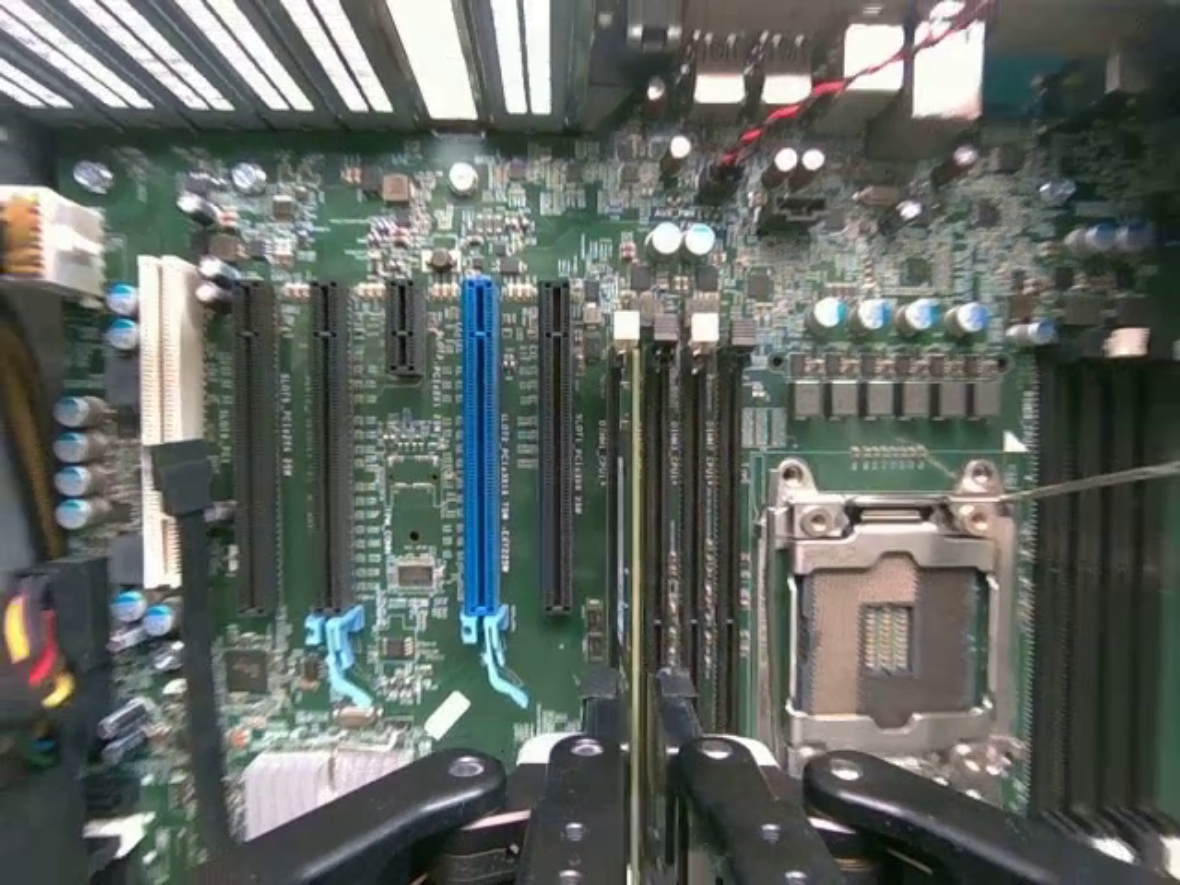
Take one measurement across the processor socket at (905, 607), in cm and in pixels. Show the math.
Real size: about 7.0 cm
Edge pixels: (777, 607), (1011, 607)
Size in the image = 1011 - 777 = 234 px
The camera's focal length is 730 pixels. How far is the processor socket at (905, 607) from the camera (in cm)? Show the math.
Distance from the camera = focal length * real size / size in the image = 730 * 7.0 / 234 = 21.8 cm
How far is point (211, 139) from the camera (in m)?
0.198
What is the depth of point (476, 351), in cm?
19.3
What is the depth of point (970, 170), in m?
0.208
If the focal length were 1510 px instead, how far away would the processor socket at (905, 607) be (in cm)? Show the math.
Distance from the camera = focal length * real size / size in the image = 1510 * 7.0 / 234 = 45.2 cm
